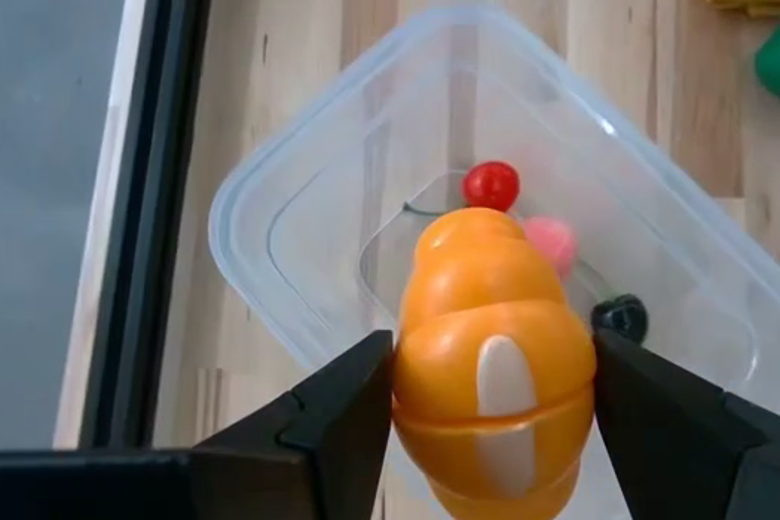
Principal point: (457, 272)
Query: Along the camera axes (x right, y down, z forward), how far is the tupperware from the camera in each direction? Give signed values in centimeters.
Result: [0.3, -8.8, 24.2]
